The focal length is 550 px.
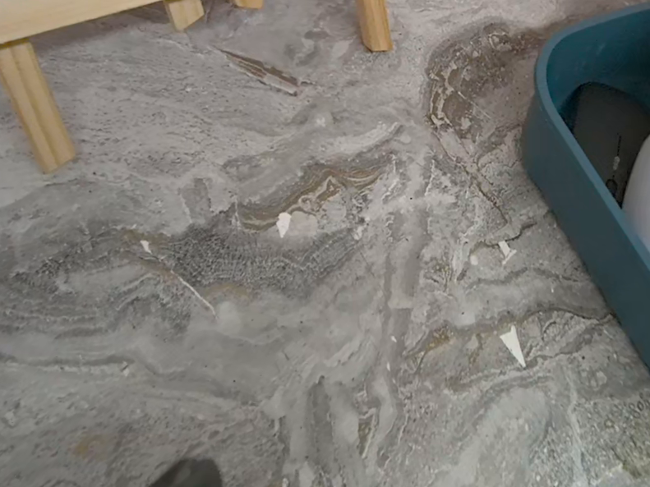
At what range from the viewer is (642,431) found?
0.256 m

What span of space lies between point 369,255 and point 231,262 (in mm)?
65

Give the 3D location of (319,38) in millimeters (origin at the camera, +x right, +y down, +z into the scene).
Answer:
(-3, -118, 342)

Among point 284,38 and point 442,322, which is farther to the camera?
point 284,38

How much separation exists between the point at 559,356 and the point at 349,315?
4.20 inches

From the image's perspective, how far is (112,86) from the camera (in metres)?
0.327

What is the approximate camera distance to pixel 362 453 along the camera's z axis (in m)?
0.259

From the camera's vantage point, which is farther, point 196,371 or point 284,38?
point 284,38

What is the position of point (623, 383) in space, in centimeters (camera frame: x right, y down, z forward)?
(15.1, 6.9, 26.5)

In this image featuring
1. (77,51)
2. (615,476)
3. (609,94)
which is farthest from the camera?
(77,51)

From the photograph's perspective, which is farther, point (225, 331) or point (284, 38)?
point (284, 38)

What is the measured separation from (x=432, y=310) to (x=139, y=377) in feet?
0.421

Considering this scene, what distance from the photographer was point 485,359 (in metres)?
0.271

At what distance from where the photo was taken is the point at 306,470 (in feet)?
0.845

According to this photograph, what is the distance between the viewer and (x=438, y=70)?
336mm

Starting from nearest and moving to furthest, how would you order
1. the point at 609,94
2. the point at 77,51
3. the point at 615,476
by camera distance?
the point at 615,476, the point at 609,94, the point at 77,51

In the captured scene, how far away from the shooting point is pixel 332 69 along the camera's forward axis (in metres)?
0.334

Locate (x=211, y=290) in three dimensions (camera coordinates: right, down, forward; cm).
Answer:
(-4.8, 1.8, 28.7)

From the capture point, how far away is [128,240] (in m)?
0.296

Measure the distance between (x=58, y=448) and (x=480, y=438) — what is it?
0.169 m

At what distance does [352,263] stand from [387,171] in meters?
0.054

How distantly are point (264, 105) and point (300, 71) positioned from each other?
3.0cm

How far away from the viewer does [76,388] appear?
0.272 meters
